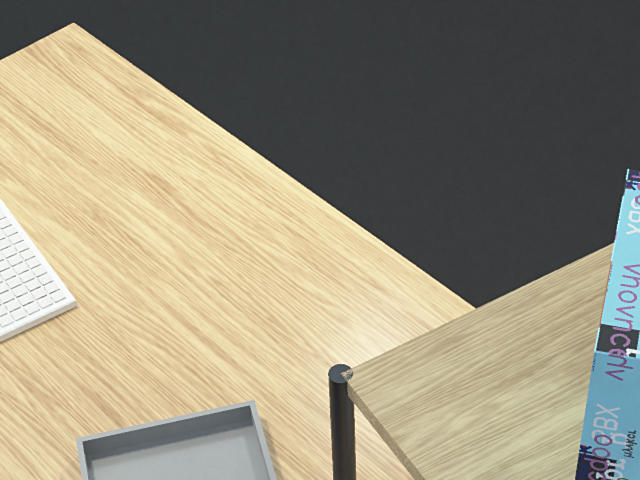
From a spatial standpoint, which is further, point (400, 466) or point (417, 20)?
point (417, 20)

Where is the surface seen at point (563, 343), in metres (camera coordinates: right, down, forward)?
(0.193, 0.082, 1.123)

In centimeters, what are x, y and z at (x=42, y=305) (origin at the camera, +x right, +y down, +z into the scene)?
(-36.4, 8.6, 186.5)

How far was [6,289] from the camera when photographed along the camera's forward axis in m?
1.888

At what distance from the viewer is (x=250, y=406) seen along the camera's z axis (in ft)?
5.627

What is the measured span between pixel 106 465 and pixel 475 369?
71.5 cm

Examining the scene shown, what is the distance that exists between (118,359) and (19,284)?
0.188 meters

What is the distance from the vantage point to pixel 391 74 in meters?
3.588

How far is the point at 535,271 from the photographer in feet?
10.091

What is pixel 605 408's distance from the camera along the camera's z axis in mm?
859

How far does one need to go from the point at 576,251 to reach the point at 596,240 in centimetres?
5.8

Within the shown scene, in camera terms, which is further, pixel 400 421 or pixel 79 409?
pixel 79 409

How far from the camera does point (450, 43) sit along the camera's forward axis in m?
3.672

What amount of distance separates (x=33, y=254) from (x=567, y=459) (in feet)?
3.505

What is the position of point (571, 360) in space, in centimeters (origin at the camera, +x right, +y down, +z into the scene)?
(19.7, 9.4, 111.0)

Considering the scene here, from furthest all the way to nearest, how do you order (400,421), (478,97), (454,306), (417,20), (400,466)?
(417,20) > (478,97) > (454,306) > (400,466) > (400,421)

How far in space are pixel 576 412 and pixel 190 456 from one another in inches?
28.59

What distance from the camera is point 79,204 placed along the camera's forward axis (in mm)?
2028

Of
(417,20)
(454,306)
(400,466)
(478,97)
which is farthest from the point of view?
(417,20)

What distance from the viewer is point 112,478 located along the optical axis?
5.506 ft

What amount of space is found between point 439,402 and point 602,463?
0.209 meters

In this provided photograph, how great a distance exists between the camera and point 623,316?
2.774ft
